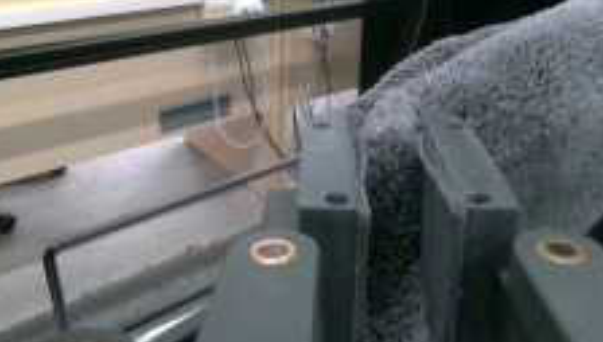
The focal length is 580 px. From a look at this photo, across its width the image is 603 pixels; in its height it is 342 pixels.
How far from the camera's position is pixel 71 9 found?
3.920 feet

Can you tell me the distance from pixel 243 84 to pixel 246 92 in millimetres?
26

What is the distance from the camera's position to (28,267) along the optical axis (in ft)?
5.062

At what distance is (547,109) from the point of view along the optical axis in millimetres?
124

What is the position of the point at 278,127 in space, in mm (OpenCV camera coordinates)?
(-66, -131, 1737)

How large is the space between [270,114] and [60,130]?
586 millimetres

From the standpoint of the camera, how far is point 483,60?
121mm

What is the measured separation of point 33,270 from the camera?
5.018ft

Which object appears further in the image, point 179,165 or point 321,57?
point 179,165

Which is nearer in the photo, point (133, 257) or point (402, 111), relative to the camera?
point (402, 111)

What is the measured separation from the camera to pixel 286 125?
1.752 meters

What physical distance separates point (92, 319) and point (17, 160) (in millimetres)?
405

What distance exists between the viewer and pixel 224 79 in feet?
5.109

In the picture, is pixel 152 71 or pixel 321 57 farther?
pixel 321 57

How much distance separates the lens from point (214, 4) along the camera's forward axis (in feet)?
4.569

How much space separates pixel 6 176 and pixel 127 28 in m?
0.421

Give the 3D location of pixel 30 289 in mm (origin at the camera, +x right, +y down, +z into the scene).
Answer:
(-661, 287, 1471)
